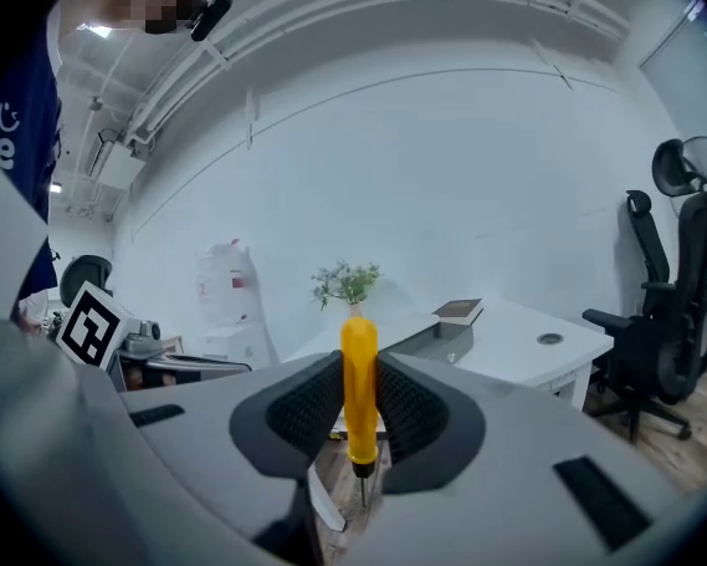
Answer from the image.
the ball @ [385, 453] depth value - no ball in this image
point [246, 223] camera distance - 115.6 centimeters
